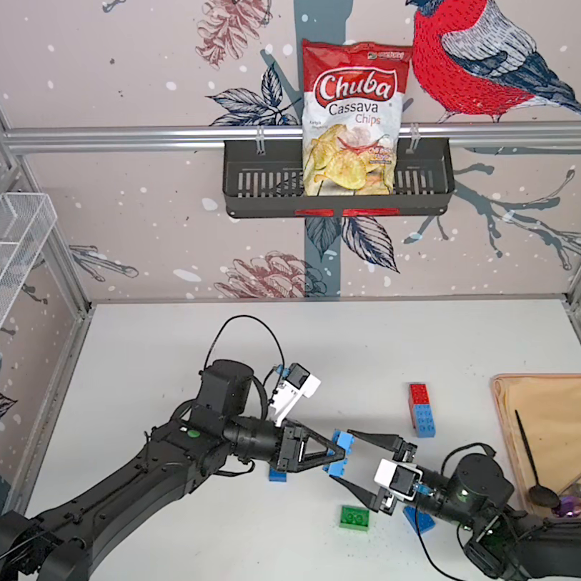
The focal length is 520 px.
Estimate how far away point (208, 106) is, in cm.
93.7
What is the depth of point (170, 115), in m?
0.923
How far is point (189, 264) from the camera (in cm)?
120.7
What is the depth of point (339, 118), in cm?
87.0
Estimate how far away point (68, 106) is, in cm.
92.9
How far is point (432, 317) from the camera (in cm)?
121.0
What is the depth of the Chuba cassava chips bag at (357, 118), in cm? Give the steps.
Endpoints: (357, 42), (357, 195)
True size ~ 24.6 cm
Size in pixels = 195 - 42 = 153 px
Depth = focal length * true size / size in pixels = 520 * 24.6 / 153 = 83.6 cm
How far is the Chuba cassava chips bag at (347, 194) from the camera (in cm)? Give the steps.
Endpoints: (303, 193), (391, 195)
True size ~ 15.4 cm
Size in pixels = sqrt((391 - 303)**2 + (195 - 193)**2) = 88 px
Depth = focal length * true size / size in pixels = 520 * 15.4 / 88 = 91.0 cm
